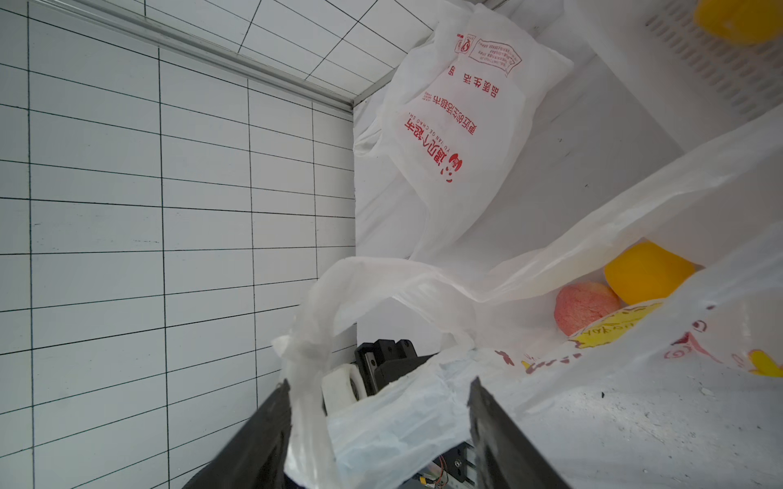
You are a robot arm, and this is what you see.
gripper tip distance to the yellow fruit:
327mm
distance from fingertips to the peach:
331mm
